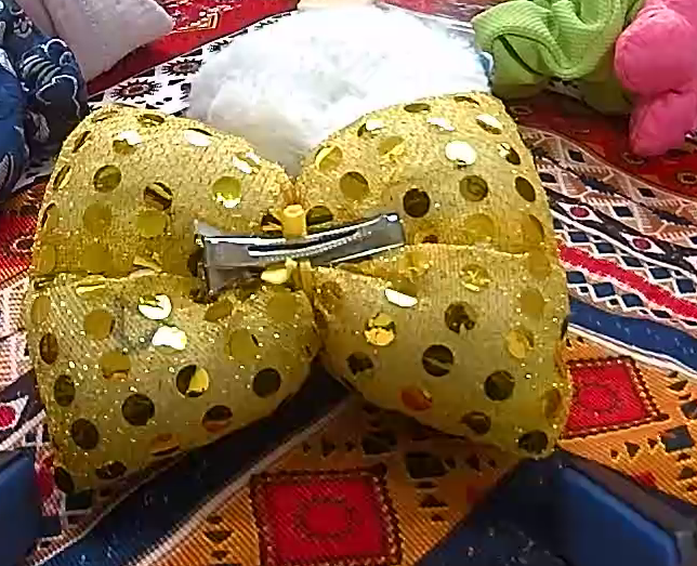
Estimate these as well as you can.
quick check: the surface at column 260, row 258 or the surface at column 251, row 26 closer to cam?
The surface at column 260, row 258.
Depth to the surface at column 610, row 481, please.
4.5 in.
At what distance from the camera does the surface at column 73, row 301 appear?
5.8 in.
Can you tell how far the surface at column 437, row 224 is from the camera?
6.2 in.
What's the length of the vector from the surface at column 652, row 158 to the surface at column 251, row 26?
6.4 in.
